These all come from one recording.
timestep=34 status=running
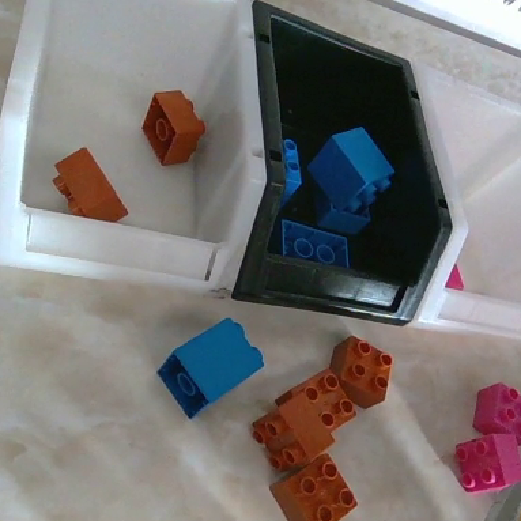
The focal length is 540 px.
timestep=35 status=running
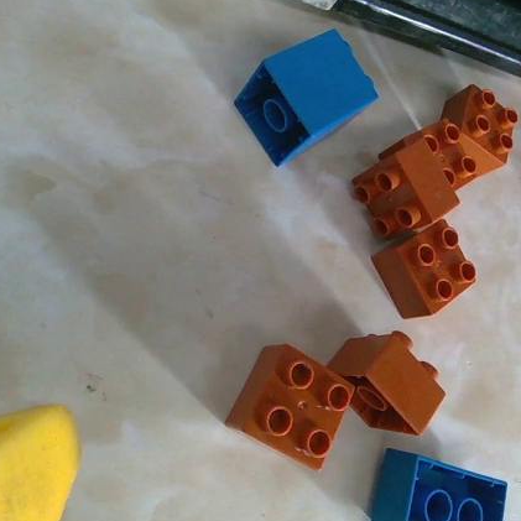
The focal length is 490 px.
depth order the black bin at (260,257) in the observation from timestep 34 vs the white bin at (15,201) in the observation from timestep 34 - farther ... the black bin
